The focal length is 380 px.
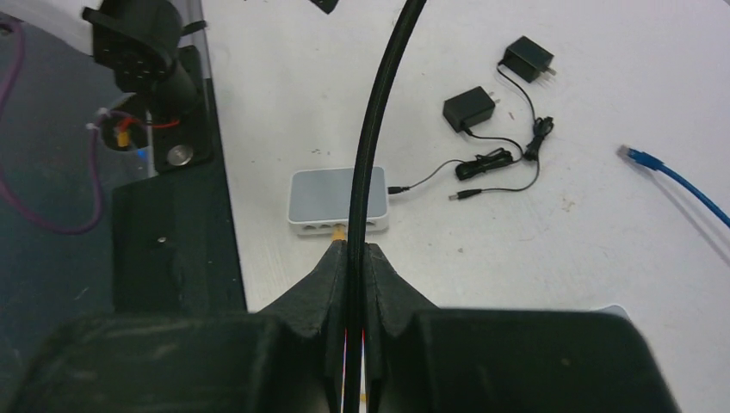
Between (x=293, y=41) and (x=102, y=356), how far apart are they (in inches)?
22.04

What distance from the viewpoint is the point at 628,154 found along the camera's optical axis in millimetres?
408

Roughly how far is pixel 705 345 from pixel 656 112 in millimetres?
262

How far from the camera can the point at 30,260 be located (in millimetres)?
408

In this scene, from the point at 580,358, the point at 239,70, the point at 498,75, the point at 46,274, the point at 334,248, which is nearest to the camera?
the point at 580,358

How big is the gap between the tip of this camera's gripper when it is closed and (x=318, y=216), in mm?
227

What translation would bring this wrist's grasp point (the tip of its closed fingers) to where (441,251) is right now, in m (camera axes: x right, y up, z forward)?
(0.083, -0.028, 0.231)

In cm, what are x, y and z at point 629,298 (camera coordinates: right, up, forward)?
(25.3, -8.8, 34.9)

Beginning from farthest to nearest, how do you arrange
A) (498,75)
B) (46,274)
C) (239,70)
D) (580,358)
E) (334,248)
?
(239,70)
(498,75)
(46,274)
(334,248)
(580,358)

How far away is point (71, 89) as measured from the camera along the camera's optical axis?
0.52 m

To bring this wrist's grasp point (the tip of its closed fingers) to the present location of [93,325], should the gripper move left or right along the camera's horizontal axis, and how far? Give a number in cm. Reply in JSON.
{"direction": "left", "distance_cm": 2.1}

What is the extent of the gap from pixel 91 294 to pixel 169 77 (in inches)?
9.75

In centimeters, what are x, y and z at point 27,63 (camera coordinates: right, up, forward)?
(-49.3, 21.0, 54.5)

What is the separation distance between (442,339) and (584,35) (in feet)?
1.96

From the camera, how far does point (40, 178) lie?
454mm

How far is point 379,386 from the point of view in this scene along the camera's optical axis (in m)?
0.07

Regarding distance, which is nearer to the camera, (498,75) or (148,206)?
(148,206)

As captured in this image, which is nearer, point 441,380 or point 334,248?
point 441,380

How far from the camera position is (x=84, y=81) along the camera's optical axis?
20.50 inches

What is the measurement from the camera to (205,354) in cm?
3.1

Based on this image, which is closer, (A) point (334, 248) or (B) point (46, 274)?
(A) point (334, 248)

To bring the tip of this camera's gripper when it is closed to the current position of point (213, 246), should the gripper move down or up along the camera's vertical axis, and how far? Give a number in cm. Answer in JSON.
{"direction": "down", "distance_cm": 2.5}

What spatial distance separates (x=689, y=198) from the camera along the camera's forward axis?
1.273ft

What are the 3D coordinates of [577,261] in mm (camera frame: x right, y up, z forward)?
(213, -55, 368)

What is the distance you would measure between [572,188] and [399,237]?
19.6 centimetres

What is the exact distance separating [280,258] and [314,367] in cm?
34.7

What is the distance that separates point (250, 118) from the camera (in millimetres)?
473
